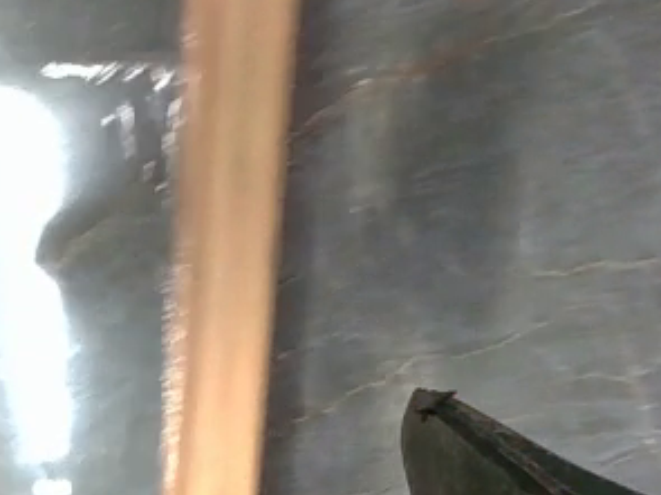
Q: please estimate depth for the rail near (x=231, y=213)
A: Roughly 7.1 in
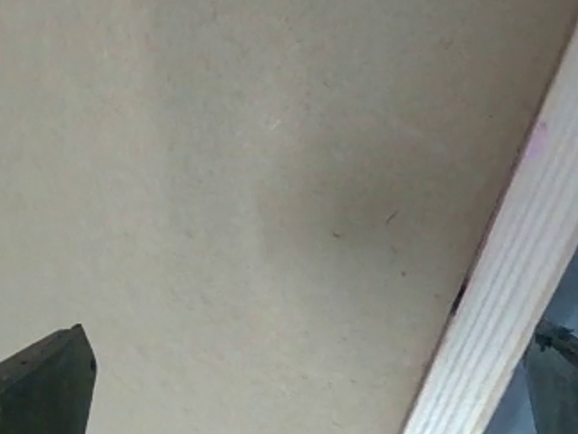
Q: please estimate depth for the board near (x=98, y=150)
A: Roughly 8.0 in
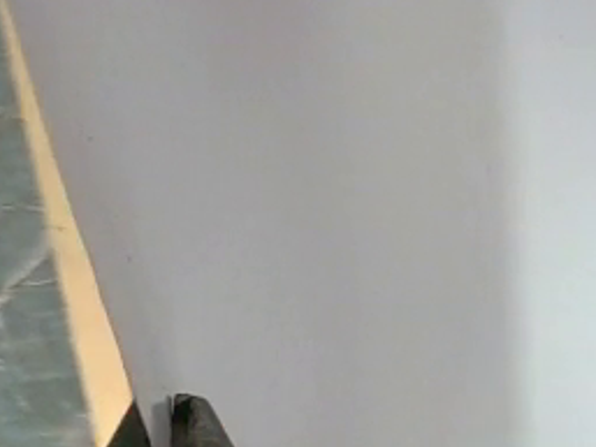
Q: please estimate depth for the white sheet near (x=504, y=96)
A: Roughly 10.4 in
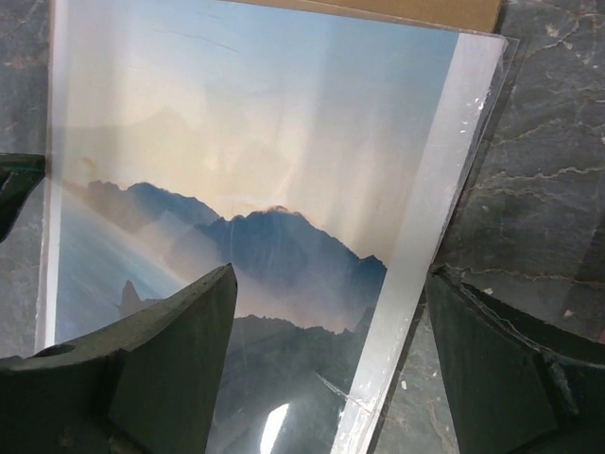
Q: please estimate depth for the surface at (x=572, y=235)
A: Roughly 4.9 in
